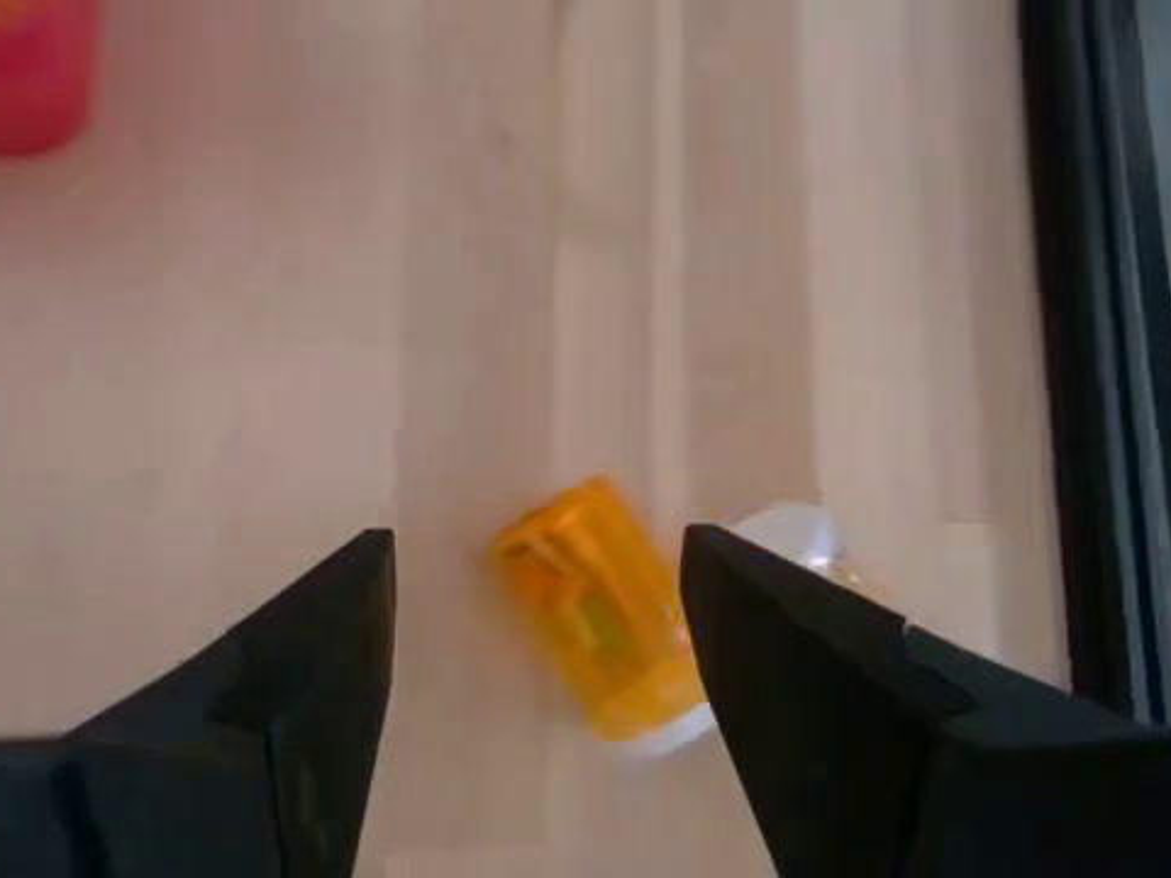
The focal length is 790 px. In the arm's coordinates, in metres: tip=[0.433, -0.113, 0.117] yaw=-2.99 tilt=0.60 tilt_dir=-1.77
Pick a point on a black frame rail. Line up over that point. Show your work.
Black frame rail: pixel (1086, 367)
Where the gripper would land: (418, 585)
Offset right in the image ~ 0.244 m
Offset up in the image ~ 0.079 m
Image right, in the arm's axes = (cos(yaw), sin(yaw)) = (cos(-2.99), sin(-2.99)) = (-0.989, -0.151)
Image up, in the arm's axes = (-sin(yaw), cos(yaw)) = (0.151, -0.989)
Move = offset right * image right + offset up * image up = 0.244 * (-0.989, -0.151) + 0.079 * (0.151, -0.989) = (-0.229, -0.115) m
New position = tip + move = (0.433, -0.113) + (-0.229, -0.115) = (0.204, -0.228) m
Distance to move = sqrt((-0.229)**2 + (-0.115)**2) = 0.256 m
Lined up before moving (within 0.02 m)? 0.256 >= 0.02, so no
